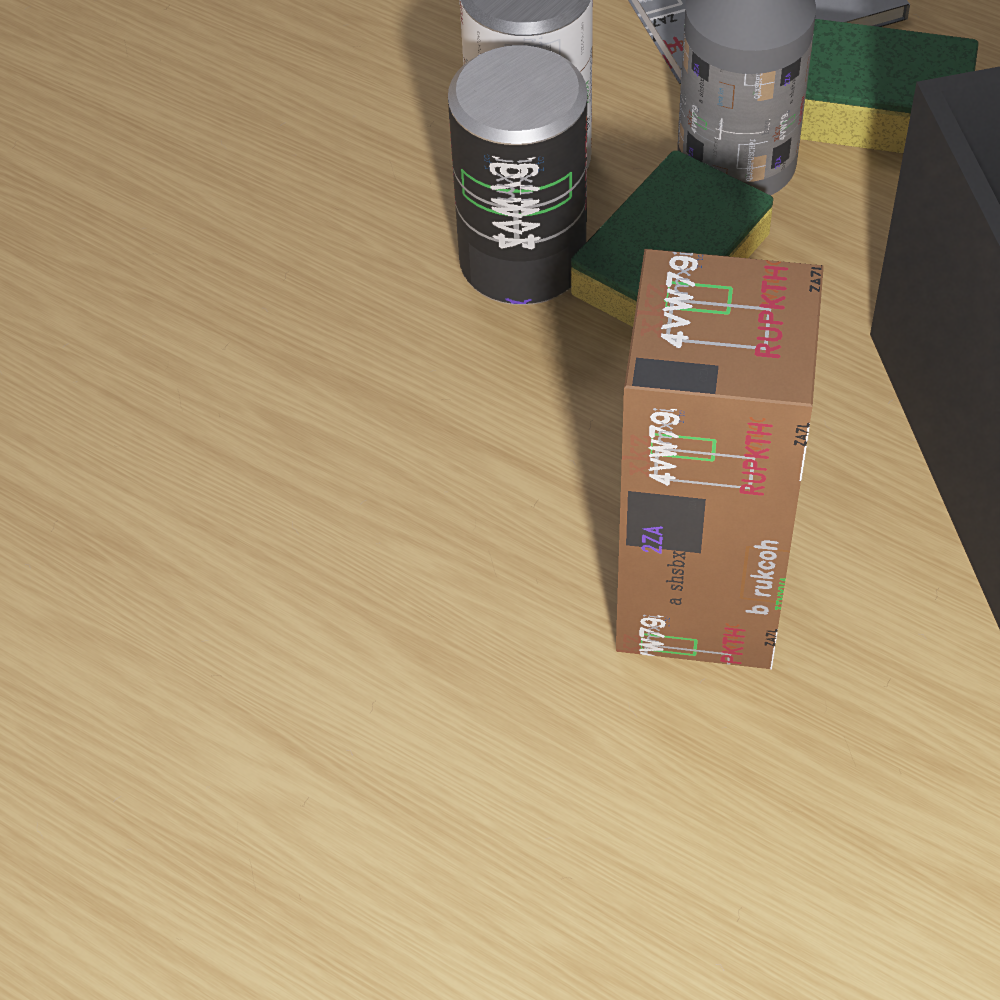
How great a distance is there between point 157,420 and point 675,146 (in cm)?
32.1

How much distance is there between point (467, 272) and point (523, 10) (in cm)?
13.4

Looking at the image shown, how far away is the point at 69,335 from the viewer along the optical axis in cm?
102.6

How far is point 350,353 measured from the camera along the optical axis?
101.4 cm

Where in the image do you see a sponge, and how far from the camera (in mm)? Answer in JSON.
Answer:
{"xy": [873, 81], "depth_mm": 1064}

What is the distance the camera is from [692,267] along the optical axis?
78.4cm

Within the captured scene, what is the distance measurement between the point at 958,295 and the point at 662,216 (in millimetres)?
198

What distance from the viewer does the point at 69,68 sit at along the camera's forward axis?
3.746 feet

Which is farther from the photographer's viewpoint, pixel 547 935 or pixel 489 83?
pixel 489 83

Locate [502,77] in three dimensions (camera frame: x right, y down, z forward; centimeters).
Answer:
(0.1, -20.0, 95.1)

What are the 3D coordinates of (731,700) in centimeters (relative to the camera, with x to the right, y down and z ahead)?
(10.3, 8.9, 89.1)

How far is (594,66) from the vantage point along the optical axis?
1129mm

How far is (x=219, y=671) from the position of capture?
35.76 inches

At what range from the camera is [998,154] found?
0.910 metres

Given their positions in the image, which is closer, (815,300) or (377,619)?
(815,300)

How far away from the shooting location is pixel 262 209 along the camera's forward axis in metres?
1.073

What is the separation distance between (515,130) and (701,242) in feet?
0.434

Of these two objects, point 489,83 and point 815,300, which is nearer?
point 815,300
